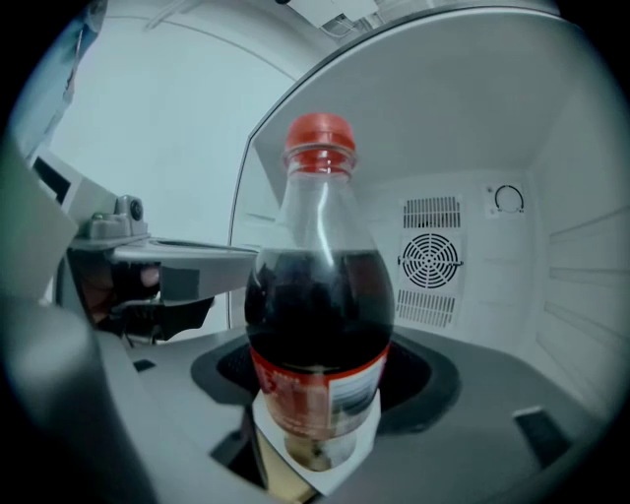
Input: Judging from the image, how far is the round fan grille at (429, 258) from pixel (245, 241)? Use a full sentence.
Output: The straight-line distance between the round fan grille at (429, 258) and pixel (245, 241) is 25.5 centimeters.
Input: Let me know the depth of the round fan grille at (429, 258). Use a full sentence.
Output: The round fan grille at (429, 258) appears at a camera distance of 18.5 centimeters.
Input: What depth does the camera see pixel (245, 241) at? Use a full sentence.
Output: The range from the camera to pixel (245, 241) is 18.0 centimeters.
